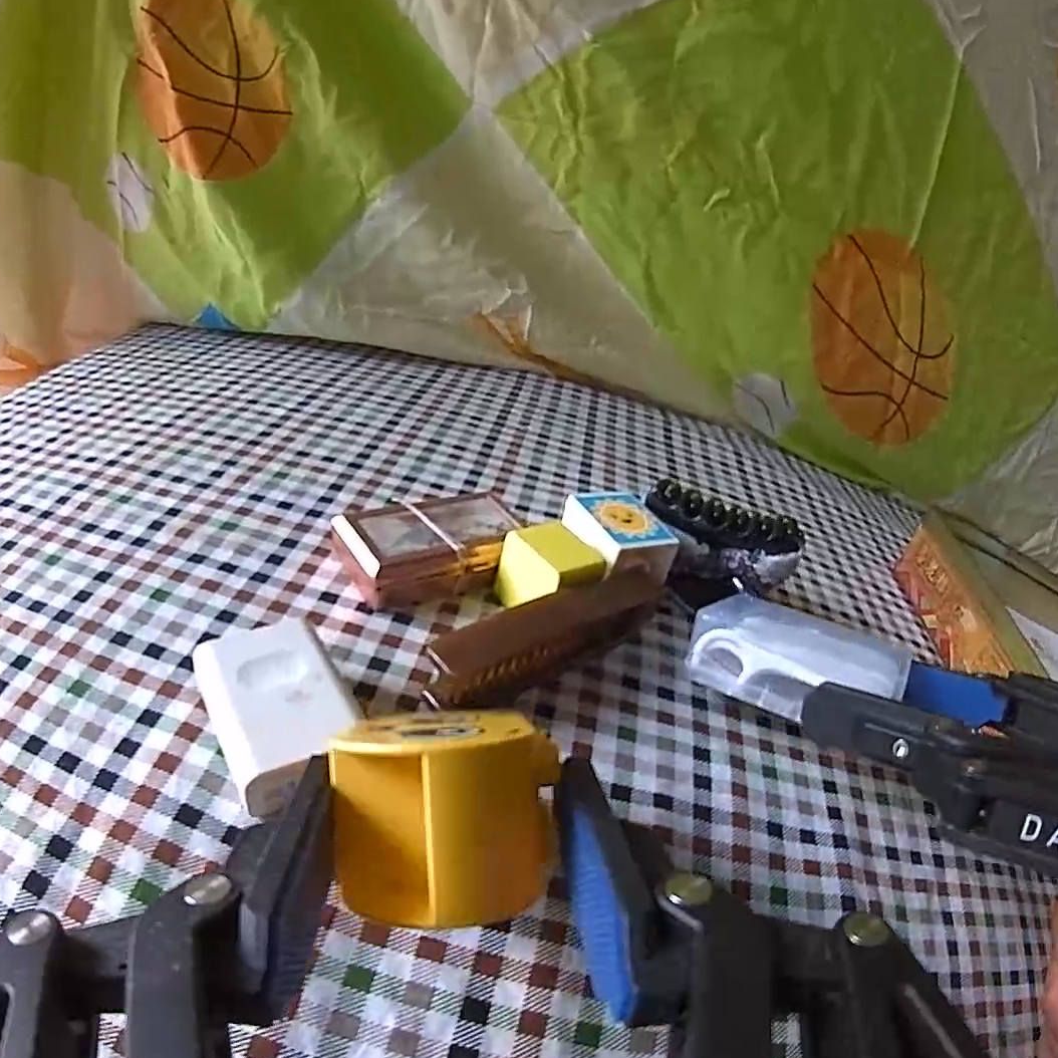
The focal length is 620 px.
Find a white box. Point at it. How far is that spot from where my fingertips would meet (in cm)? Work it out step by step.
Where the fingertips would meet: at (446, 778), depth ~ 13.1 cm
White box: at (273, 695), depth ~ 15.3 cm
Forward = object depth - fingertip depth = 15.3 - 13.1 = 2.2 cm
Right of the fingertips ~ -4.5 cm
Down from the fingertips ~ -1.5 cm
Distance = sqrt(forward**2 + right**2 + down**2) = sqrt(2.2**2 + (-4.5)**2 + (-1.5)**2) = 5.2 cm
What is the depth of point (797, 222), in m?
0.297
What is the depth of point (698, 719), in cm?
20.0
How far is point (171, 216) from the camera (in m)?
0.346
